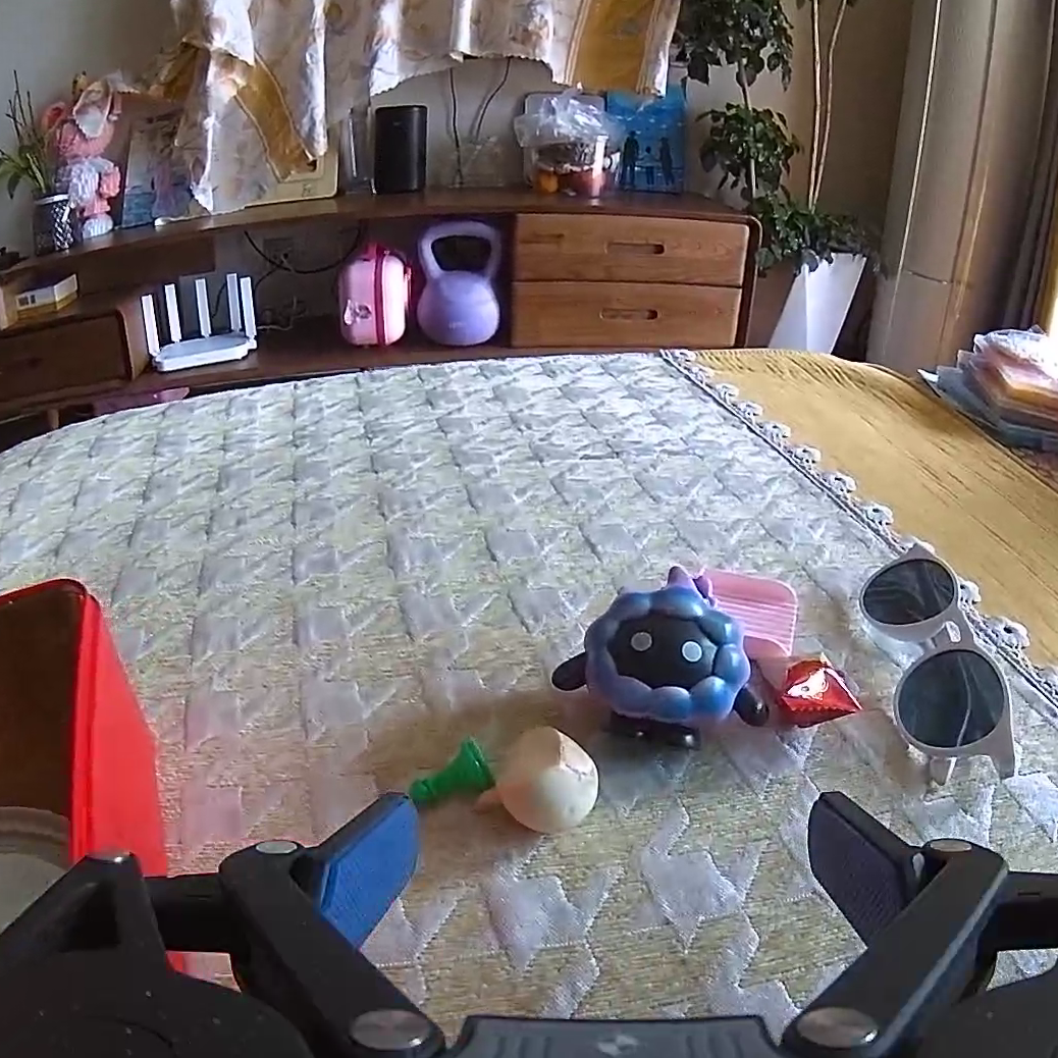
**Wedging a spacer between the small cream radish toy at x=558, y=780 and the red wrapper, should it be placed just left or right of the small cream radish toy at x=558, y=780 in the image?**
Right

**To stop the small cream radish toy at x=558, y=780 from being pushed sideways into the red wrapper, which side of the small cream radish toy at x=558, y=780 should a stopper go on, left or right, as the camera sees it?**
Right

